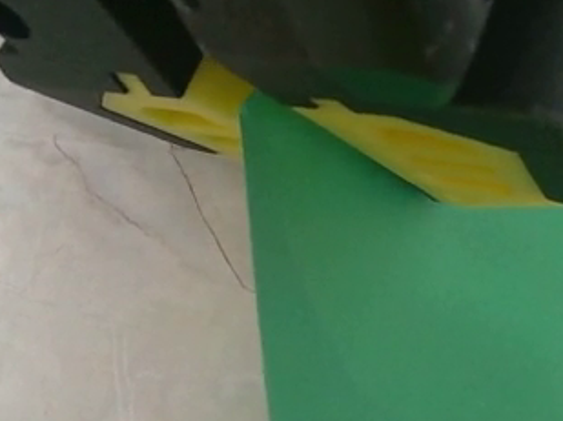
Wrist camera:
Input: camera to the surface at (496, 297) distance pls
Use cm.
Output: 13.0 cm
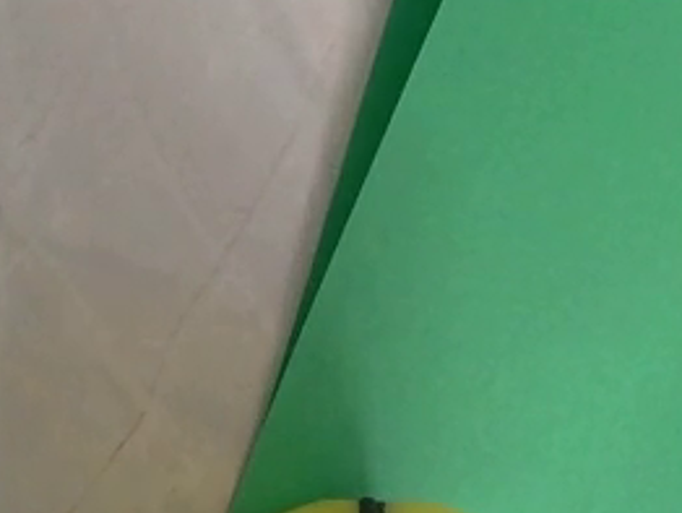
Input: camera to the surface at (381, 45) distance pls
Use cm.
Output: 8.2 cm
